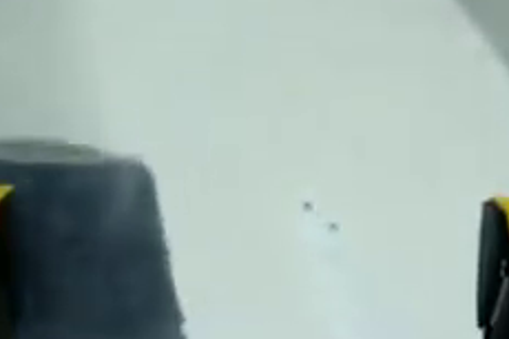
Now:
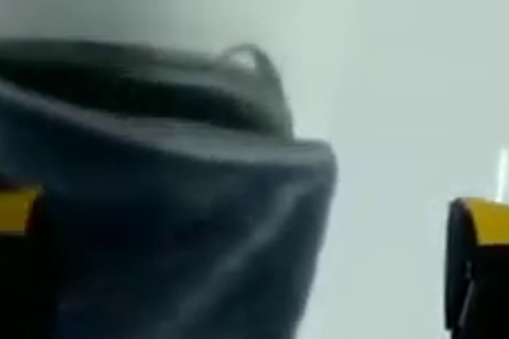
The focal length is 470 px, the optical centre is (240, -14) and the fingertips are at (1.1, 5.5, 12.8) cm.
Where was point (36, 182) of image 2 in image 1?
[2, 185]
